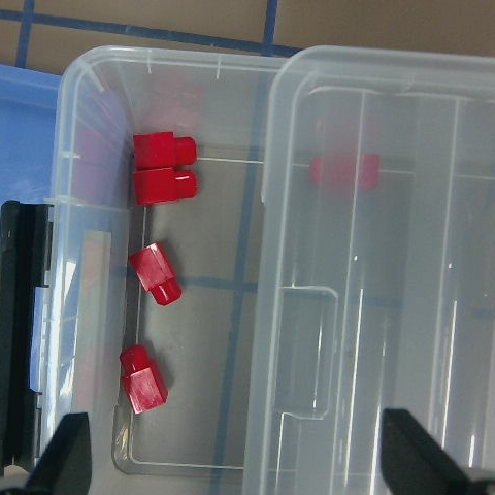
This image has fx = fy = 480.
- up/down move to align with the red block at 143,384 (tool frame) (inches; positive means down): 3.8
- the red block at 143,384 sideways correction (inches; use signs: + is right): -2.4
